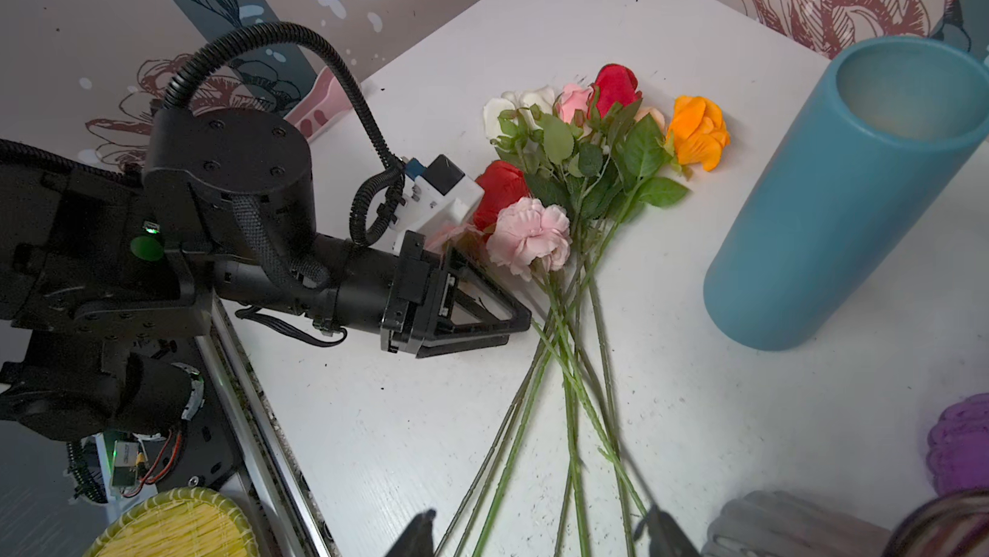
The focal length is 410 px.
If this scene were split into depth-ordered layers for compositing, would the layer for the teal cylinder vase sit above the layer for the pink peony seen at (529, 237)?
A) yes B) no

A) yes

Suppose the orange rose seen at (699, 135) gets towed away from the pink peony. Which side of the orange rose seen at (699, 135) is at the front, right or left?
A) left B) right

B) right

If depth is the z coordinate along the optical axis, pointing away from the lens, is the depth of the teal cylinder vase higher than that of the red rose seen at (501, 181)?
A) yes B) no

B) no

Suppose a robot drags the orange rose seen at (699, 135) a little to the left. Relative to the image, is that toward the centre or away from the centre?
A) away from the centre B) toward the centre

B) toward the centre

Which half of the frame is the worse place to drop a tool that must not touch the teal cylinder vase, left or right?
A) right B) left

A) right

If a robot that mixes up left and right were told to grab the one on the right in this view, which of the teal cylinder vase or the pink peony would it grab?
A) the pink peony B) the teal cylinder vase

A) the pink peony

